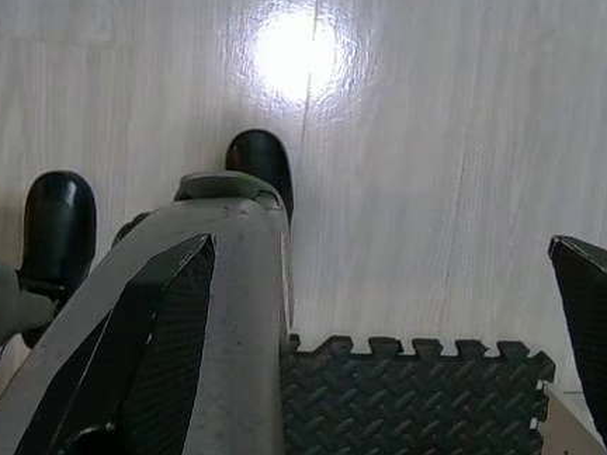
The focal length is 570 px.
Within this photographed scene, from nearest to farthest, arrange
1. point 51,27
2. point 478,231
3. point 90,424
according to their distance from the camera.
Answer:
point 90,424, point 51,27, point 478,231

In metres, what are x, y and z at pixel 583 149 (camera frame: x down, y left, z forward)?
(-0.091, -0.328, 0.641)

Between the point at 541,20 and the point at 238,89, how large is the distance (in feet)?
1.14

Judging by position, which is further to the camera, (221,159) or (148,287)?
(221,159)

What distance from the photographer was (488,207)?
2.136 ft

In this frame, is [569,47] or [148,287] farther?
[569,47]

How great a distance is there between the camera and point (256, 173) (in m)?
0.61

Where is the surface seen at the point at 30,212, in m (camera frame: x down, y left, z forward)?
(-0.016, 0.284, 0.612)

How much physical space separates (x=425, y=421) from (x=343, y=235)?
23.1 cm

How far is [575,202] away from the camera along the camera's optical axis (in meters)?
0.66

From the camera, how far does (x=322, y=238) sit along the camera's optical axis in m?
0.65

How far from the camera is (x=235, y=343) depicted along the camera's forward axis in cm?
16.4

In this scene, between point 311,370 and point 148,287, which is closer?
point 148,287

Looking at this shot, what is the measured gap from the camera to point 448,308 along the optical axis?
2.194 ft

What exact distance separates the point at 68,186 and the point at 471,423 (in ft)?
1.70

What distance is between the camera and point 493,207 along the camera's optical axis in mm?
651

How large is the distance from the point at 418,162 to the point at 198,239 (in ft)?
1.81

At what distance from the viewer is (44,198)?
60.8 cm

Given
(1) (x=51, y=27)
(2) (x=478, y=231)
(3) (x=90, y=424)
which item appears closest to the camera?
(3) (x=90, y=424)

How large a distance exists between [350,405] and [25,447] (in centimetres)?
61.1

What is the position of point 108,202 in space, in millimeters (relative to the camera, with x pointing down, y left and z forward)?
(-28, 210, 631)

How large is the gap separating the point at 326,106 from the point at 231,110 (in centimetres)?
10.4

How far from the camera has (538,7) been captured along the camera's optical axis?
600mm
